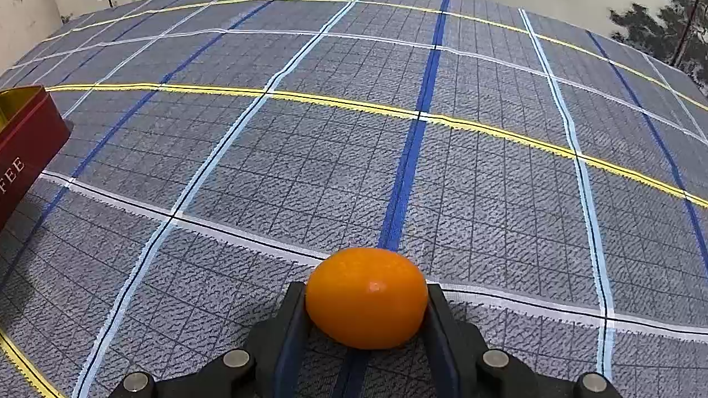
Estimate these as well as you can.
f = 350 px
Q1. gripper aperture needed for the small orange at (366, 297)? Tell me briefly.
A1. The width across the small orange at (366, 297) works out to 37 mm.

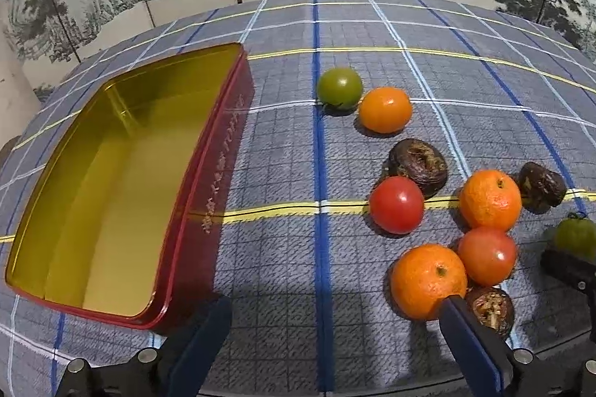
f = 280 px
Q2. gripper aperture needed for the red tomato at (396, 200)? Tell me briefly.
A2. The width across the red tomato at (396, 200) works out to 29 mm.

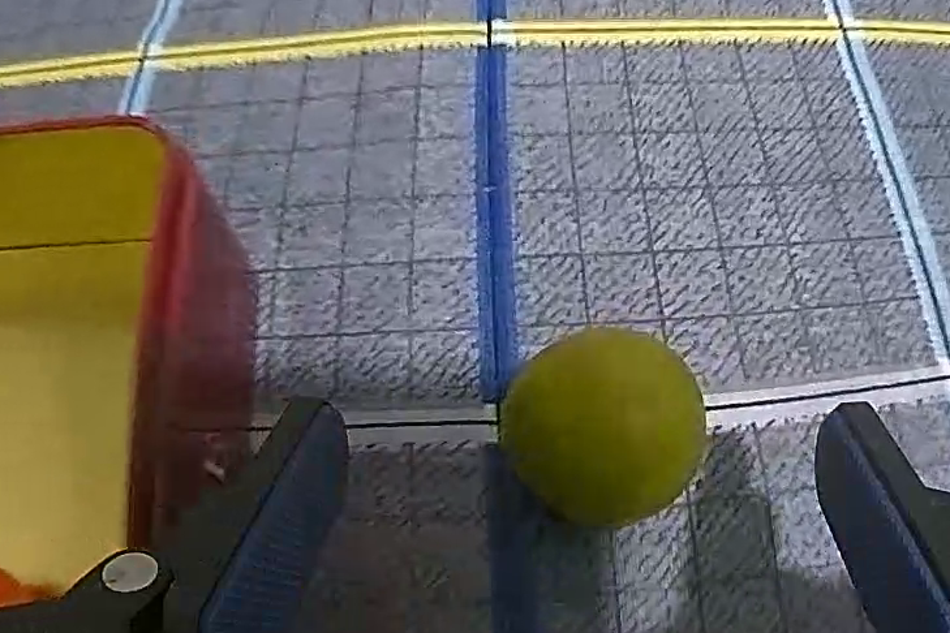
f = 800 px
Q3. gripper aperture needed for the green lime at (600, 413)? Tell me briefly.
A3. The width across the green lime at (600, 413) works out to 35 mm.

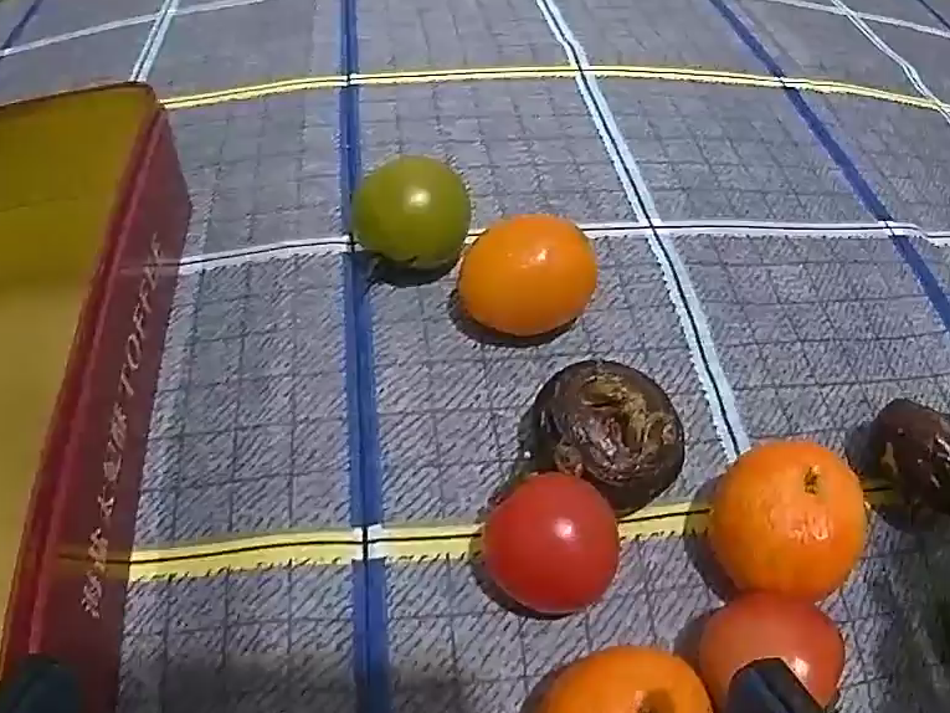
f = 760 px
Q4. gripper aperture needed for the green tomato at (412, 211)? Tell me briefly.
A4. The width across the green tomato at (412, 211) works out to 35 mm.

